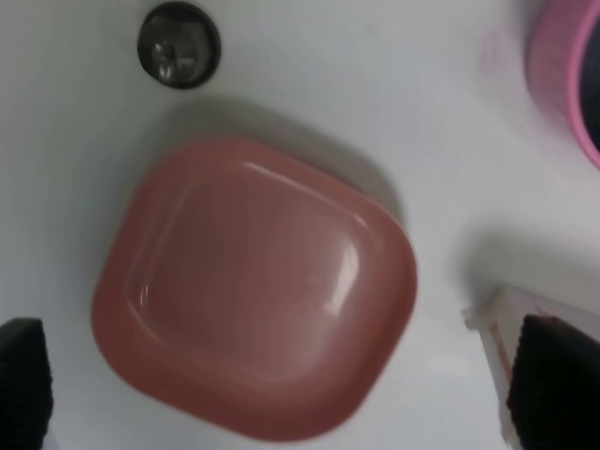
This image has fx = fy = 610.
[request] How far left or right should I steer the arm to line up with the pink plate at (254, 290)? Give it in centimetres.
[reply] Left by 1.2 cm
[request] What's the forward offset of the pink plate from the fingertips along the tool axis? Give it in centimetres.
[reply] About 15.7 cm
